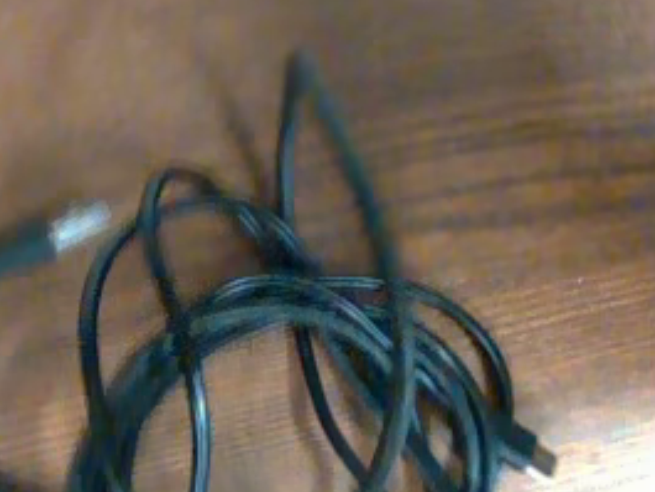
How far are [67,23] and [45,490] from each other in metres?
0.111

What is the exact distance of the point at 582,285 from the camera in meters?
0.217

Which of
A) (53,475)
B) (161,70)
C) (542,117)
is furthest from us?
(542,117)

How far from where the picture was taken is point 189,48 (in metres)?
0.202

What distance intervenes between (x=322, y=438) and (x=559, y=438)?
62 millimetres

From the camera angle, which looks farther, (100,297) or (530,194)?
(530,194)

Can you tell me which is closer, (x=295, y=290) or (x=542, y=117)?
(x=295, y=290)

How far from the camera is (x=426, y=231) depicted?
0.209 meters

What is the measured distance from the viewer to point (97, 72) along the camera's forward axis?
0.195m

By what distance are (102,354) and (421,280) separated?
0.264 ft

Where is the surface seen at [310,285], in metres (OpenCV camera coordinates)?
(-0.004, 0.009, 0.190)

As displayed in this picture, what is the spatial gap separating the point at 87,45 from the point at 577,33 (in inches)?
5.38

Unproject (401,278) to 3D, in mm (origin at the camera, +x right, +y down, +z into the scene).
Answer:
(18, 8, 202)

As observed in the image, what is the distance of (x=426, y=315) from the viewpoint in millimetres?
204

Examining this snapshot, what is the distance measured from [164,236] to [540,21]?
124mm

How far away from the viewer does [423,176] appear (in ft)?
0.694

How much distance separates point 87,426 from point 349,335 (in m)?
0.062

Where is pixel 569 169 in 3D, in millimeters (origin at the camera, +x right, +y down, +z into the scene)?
(66, -21, 223)

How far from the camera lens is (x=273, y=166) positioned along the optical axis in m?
0.202

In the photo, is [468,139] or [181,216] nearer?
[181,216]

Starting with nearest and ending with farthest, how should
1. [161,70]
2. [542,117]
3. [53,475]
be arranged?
[53,475]
[161,70]
[542,117]

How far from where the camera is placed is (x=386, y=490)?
0.620ft

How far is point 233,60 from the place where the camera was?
0.672ft
